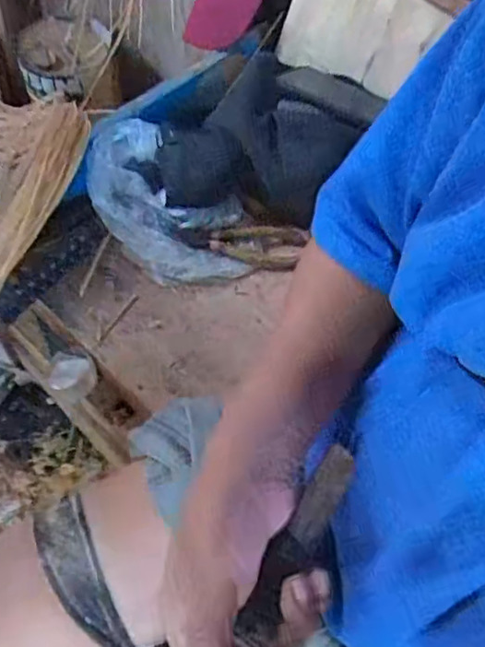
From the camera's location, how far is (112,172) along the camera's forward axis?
0.683 metres

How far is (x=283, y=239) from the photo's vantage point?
71.6 centimetres

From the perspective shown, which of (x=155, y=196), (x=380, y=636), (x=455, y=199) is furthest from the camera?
(x=155, y=196)

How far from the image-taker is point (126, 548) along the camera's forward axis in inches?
17.86

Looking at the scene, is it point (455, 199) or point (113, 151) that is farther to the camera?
point (113, 151)

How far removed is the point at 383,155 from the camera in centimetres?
33.6

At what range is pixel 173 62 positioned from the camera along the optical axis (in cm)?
107.4

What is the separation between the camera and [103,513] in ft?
1.517

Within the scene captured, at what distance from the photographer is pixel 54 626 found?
0.426 m

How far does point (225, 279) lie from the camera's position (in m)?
0.684

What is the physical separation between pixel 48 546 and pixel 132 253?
345 mm

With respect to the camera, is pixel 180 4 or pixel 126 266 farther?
pixel 180 4

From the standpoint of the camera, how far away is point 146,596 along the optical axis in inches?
17.44

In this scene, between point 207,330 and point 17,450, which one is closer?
point 207,330

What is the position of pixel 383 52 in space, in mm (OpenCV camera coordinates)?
(167, -324, 682)

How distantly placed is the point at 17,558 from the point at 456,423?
325 mm

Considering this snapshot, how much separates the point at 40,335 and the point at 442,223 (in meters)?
0.551

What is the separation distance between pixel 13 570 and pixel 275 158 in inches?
19.67

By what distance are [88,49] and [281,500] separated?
98.1 centimetres

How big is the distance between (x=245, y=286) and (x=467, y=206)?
0.411 m

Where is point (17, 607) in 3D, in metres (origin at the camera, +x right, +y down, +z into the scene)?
(-0.160, 0.202, 0.425)

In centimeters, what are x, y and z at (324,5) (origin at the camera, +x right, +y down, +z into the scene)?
(10.8, -42.2, 75.5)

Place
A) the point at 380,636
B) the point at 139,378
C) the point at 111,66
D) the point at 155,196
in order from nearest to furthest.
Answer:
the point at 380,636
the point at 139,378
the point at 155,196
the point at 111,66
